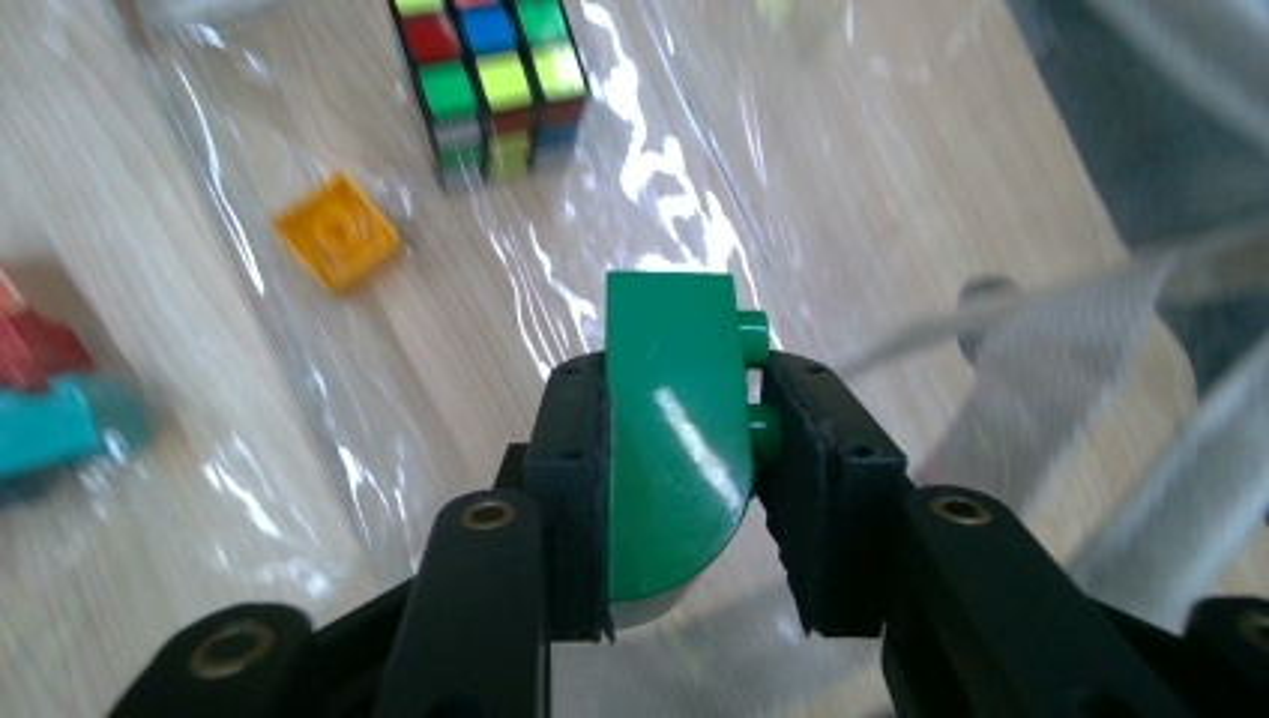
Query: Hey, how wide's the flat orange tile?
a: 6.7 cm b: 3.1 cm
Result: b
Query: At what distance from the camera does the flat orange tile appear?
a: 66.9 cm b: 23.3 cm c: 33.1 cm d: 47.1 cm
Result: b
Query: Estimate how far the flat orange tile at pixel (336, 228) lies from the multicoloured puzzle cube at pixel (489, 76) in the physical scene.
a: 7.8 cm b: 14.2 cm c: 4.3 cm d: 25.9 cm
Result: a
